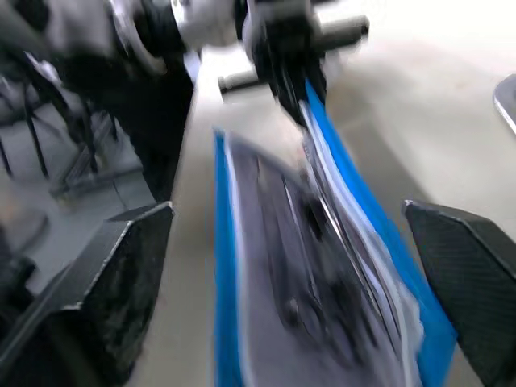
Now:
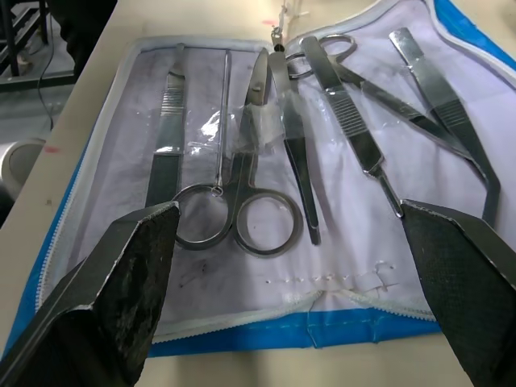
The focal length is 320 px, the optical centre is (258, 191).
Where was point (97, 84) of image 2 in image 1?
[188, 244]
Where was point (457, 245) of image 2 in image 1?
on the gripper
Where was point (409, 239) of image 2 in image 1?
on the gripper
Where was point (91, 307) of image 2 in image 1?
on the gripper
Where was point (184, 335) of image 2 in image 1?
out of view
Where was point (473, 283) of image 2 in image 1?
on the gripper
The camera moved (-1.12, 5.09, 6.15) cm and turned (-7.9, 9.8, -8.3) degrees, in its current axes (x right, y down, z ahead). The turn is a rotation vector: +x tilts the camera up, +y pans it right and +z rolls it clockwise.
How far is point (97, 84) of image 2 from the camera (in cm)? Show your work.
Same point in image 1: (188, 244)
Lens distortion: small
Without the rotation = (188, 244) rotated by (7.9, -9.8, 8.3) degrees = (125, 186)
Parallax in y = 186 - 84 = 102 px
Pixels from centre = 186 - 191 = -5 px
Depth = (focal length × move down - pixels from centre × move ahead) / parallax = (320 × 5.09 - (-5) × 6.15) / 102 = (1628.8 - (-30.75)) / 102 = 1659.55 / 102 = 16.3 cm
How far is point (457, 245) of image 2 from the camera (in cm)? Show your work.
Same point in image 1: it moves with the camera, so can't triangulate
Depth by eye ≈ 6.9 cm
